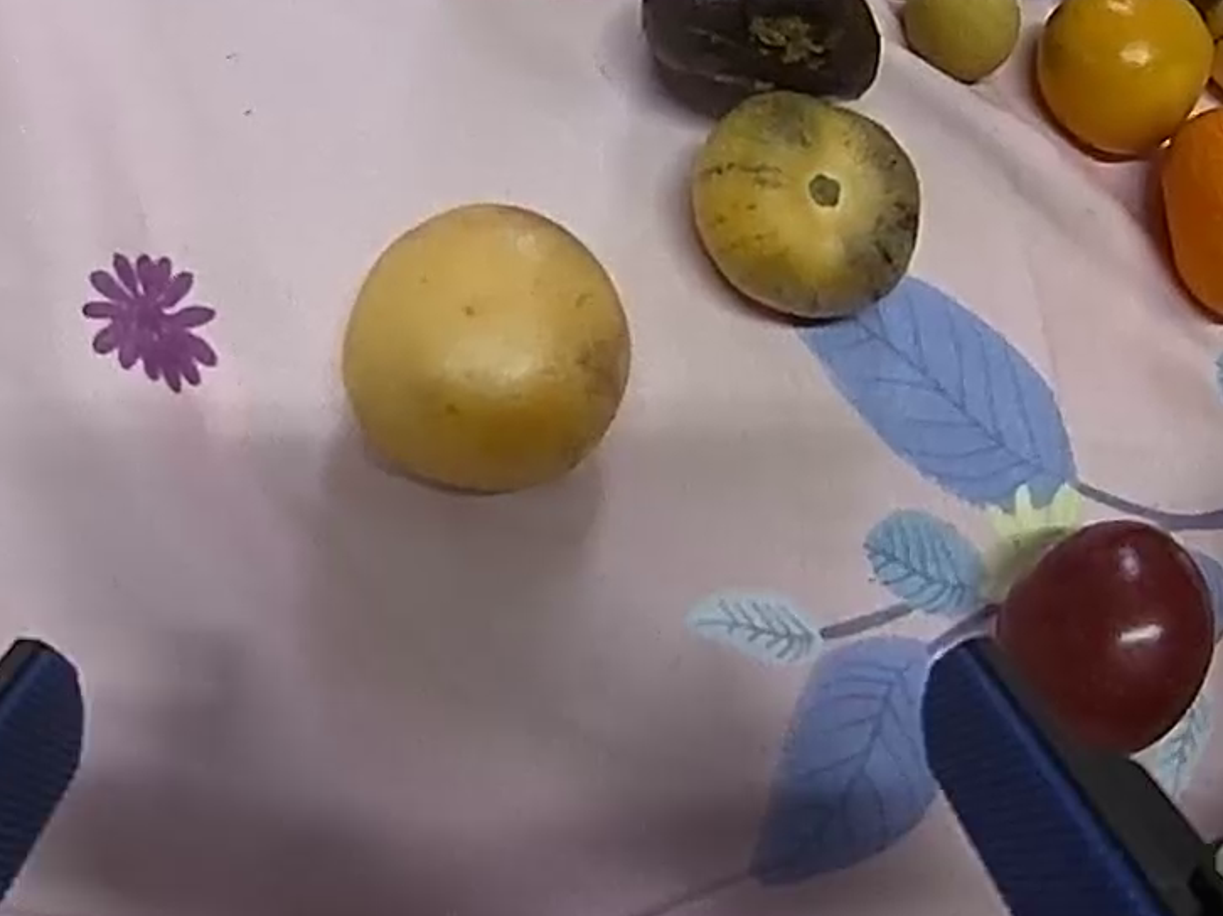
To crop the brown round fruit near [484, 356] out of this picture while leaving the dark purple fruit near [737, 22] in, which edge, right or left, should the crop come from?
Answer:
Left.
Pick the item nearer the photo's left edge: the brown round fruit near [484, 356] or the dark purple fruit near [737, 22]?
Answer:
The brown round fruit.
